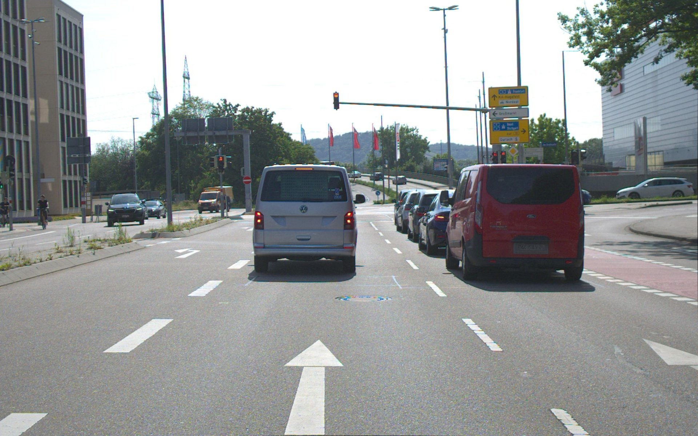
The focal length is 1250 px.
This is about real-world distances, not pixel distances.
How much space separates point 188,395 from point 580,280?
41.2ft

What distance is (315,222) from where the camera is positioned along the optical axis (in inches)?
851

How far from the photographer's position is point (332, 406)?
8749 mm

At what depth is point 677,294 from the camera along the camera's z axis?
17949mm

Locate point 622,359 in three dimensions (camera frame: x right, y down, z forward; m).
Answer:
(2.46, 1.29, 11.10)

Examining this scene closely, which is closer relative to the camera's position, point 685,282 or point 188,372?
point 188,372

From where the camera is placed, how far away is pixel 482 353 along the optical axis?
1151 cm

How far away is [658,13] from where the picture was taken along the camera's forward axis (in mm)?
36604

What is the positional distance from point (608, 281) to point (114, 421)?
13773 millimetres

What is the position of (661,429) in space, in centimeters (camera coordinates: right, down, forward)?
(200, 136, 791)

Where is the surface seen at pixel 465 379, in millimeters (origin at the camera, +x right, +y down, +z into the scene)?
(947, 1312, 9913)

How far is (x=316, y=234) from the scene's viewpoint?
21582mm

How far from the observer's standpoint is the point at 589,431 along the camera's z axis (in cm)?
792

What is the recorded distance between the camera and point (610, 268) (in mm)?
23423

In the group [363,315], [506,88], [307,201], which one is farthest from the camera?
[506,88]

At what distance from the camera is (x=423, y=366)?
35.1 feet

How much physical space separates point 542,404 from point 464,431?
115cm

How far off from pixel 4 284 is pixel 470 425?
12.4 meters

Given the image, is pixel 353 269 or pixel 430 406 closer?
pixel 430 406

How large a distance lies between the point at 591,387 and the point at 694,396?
774mm

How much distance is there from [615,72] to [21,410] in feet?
113

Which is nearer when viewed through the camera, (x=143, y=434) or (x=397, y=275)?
(x=143, y=434)

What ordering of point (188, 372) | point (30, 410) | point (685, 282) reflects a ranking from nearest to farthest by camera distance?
point (30, 410) < point (188, 372) < point (685, 282)
